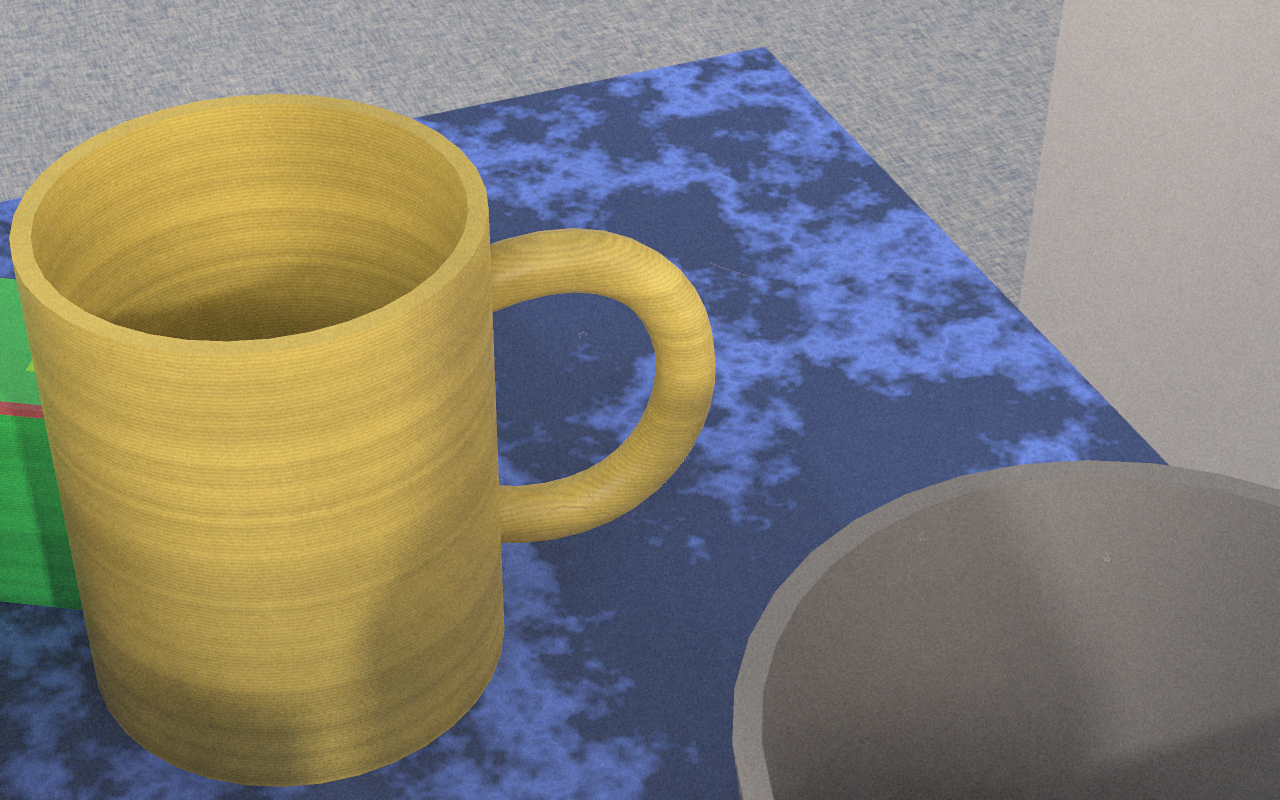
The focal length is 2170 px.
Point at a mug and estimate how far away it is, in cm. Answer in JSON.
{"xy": [317, 459], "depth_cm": 30.6}
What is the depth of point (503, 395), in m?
0.42
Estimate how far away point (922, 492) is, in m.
0.25
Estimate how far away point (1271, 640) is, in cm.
25.8
